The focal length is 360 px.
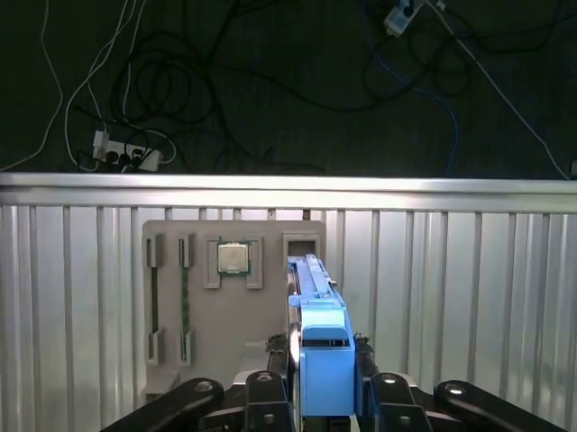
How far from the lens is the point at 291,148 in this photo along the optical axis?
120.9 cm

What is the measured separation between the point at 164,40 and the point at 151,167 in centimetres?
43.3

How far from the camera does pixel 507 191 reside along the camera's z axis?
1.325ft

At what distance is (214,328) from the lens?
1.342ft

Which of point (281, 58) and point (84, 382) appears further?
point (281, 58)

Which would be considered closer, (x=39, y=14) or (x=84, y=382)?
(x=84, y=382)

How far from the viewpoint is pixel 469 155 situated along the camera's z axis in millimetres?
1215

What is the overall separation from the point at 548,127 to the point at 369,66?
65.2 centimetres

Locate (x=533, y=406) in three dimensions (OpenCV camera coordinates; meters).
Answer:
(0.293, 0.223, 0.422)

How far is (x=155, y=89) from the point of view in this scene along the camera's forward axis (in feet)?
3.961

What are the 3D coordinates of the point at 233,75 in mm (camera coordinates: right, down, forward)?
(-186, -489, 1193)

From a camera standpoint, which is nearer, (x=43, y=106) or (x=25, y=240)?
(x=25, y=240)

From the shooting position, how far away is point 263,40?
118.0 cm

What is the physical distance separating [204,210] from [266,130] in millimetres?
848

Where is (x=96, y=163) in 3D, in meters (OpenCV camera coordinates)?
(-0.662, -0.197, 1.219)

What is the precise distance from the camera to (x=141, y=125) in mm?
1218

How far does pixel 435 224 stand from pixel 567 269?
0.166m

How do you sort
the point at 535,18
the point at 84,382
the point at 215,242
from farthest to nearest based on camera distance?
the point at 535,18 → the point at 84,382 → the point at 215,242

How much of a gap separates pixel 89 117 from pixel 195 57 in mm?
424

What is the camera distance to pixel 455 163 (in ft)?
3.992

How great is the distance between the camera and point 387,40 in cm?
118.5

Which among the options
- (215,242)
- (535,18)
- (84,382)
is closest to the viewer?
(215,242)

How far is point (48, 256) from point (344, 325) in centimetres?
40.6
